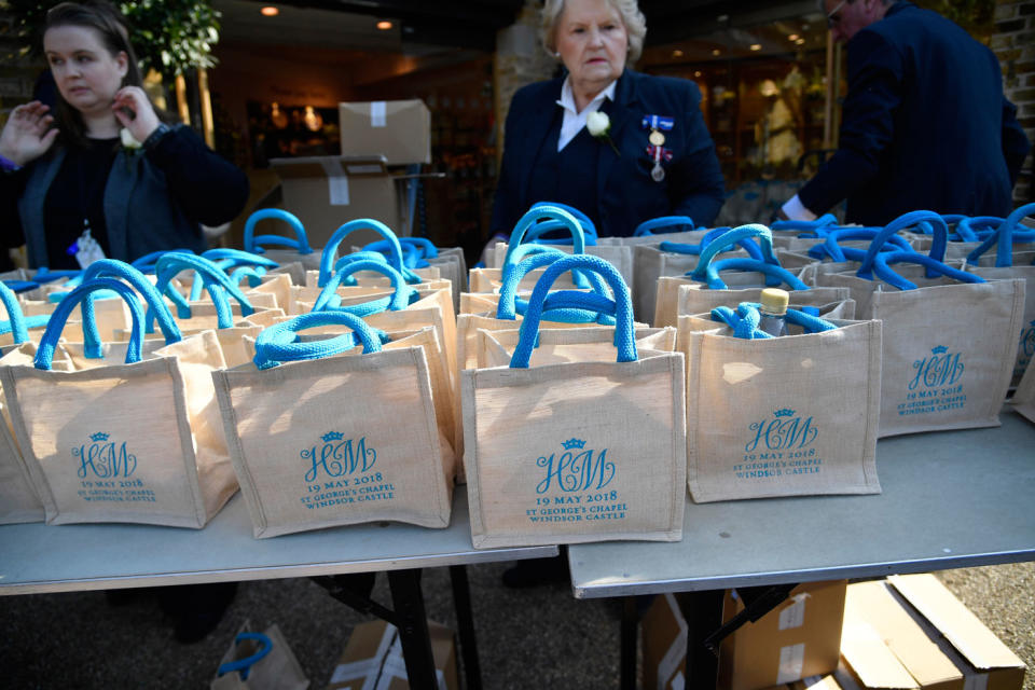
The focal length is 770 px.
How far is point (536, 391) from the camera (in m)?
0.862
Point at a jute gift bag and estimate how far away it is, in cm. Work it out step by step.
Location: (576, 438)
Endpoints: (537, 543), (628, 289)
Size in pixels = sqrt((628 - 537)^2 + (543 - 289)^2) = 270 px
Physical size: about 30.7 cm
Distance = focal length * physical size / size in pixels = 770 * 30.7 / 270 = 87.6 cm
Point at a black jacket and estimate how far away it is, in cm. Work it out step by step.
Location: (625, 168)
Endpoints: (505, 155), (716, 157)
Size in pixels = sqrt((716 - 505)^2 + (157 - 155)^2) = 211 px
Physical size: about 46.6 cm
Distance = focal length * physical size / size in pixels = 770 * 46.6 / 211 = 170.1 cm
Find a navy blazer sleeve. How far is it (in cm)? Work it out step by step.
Location: (860, 123)
Endpoints: (819, 214), (886, 43)
Size in pixels = sqrt((886 - 819)^2 + (214 - 43)^2) = 184 px
Physical size: about 37.4 cm
Distance = focal length * physical size / size in pixels = 770 * 37.4 / 184 = 156.5 cm
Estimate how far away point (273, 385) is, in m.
0.893
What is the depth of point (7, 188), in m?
1.629
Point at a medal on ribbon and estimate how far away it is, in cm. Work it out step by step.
Location: (658, 142)
Endpoints: (657, 115), (659, 181)
Size in pixels = sqrt((659 - 657)^2 + (181 - 115)^2) = 66 px
Physical size: about 14.2 cm
Distance = focal length * physical size / size in pixels = 770 * 14.2 / 66 = 165.7 cm
